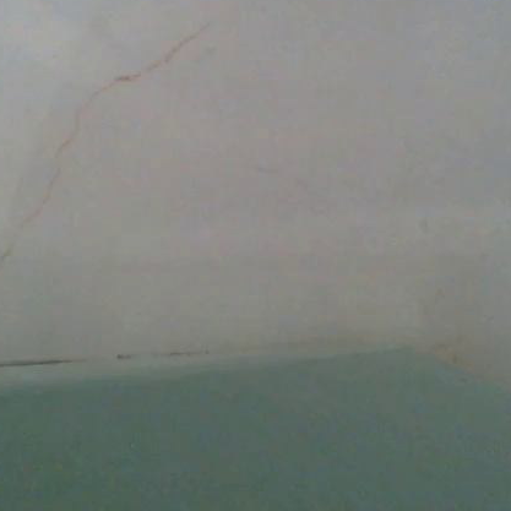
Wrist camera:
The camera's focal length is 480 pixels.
Q1. Would the hand remain short of the thin crack seen at (191, 38) following a 280mm forward move along its axis? (yes/no)
A1. No.

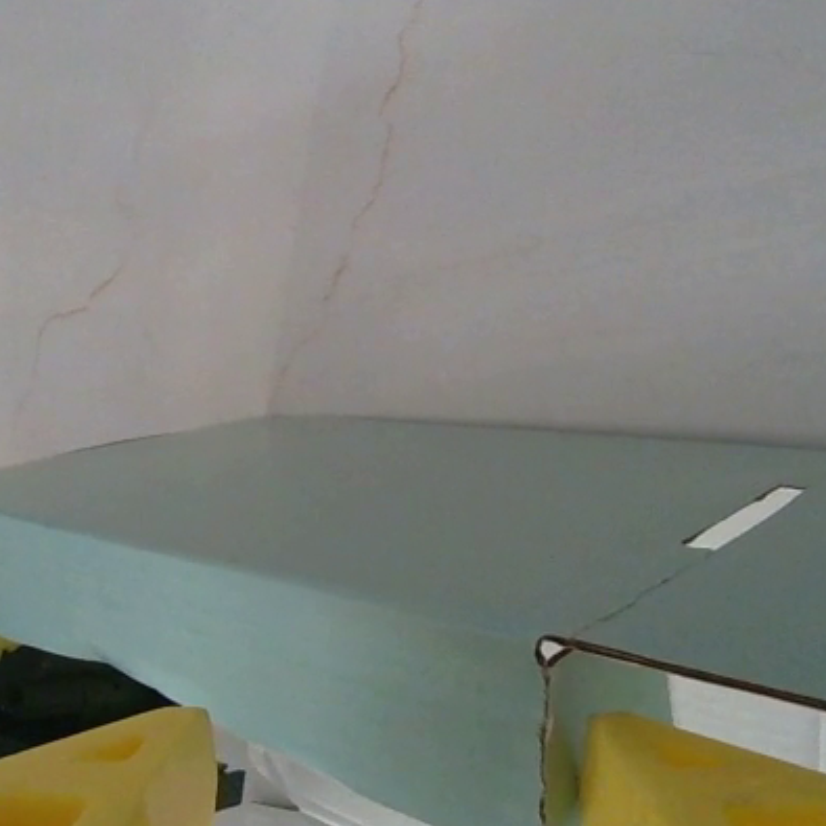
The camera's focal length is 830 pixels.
Q2. Would the hand remain short of the thin crack seen at (379, 180) following a 490mm forward move along its axis? (yes/no)
A2. No.

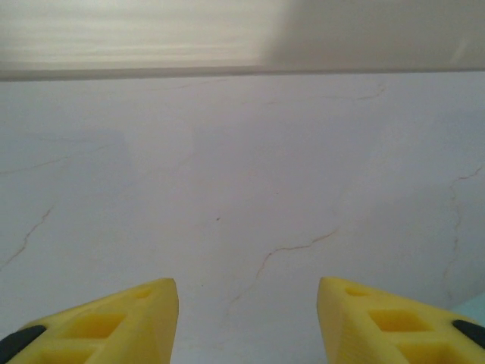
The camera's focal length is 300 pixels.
Q3. Would the hand remain short of the thin crack seen at (20, 249) following a 240mm forward move along its axis? (yes/no)
A3. No.

